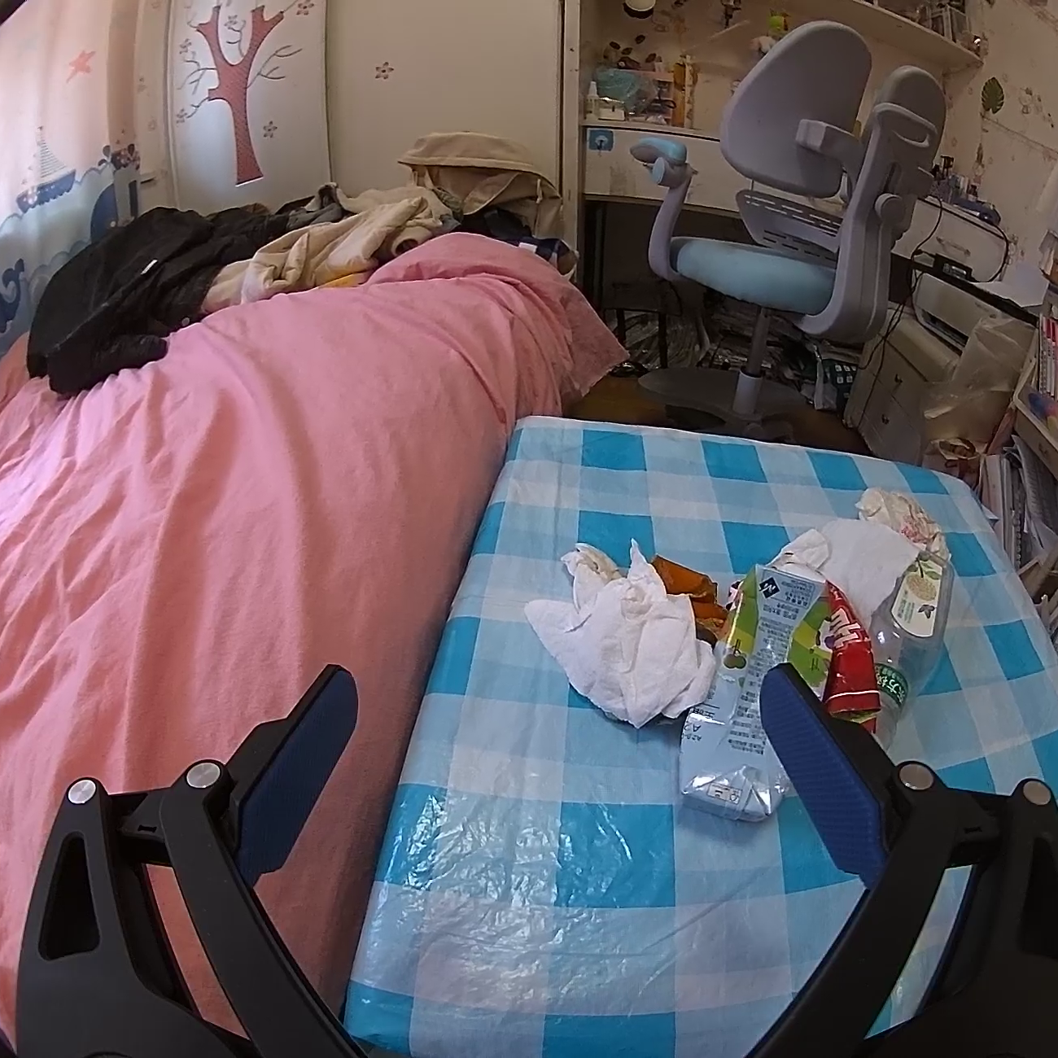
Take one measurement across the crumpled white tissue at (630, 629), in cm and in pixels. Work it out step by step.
Actual span: about 7.2 cm
Endpoints: (572, 686), (668, 594)
Span in the image = sqrt((668 - 572)^2 + (686 - 594)^2) = 133 px
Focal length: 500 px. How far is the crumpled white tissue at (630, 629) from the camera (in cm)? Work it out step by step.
Distance from the camera = focal length * actual span / span in the image = 500 * 7.2 / 133 = 27.1 cm
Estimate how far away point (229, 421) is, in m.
0.375
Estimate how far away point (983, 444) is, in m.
0.806
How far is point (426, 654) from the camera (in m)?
0.282
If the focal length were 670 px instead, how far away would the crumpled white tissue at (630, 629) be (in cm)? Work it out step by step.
Distance from the camera = focal length * actual span / span in the image = 670 * 7.2 / 133 = 36.3 cm
